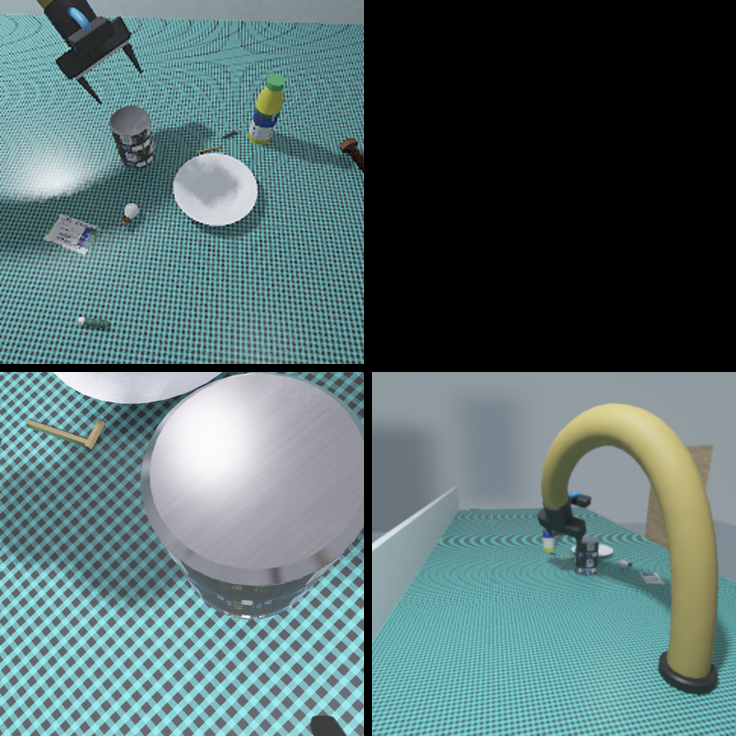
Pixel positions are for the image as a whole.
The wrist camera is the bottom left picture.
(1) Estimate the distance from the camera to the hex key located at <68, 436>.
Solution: ~261 mm
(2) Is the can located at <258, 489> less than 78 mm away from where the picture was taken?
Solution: No
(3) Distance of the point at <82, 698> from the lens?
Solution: ~220 mm
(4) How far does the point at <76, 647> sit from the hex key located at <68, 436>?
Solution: ~138 mm
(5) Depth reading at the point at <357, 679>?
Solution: ~203 mm
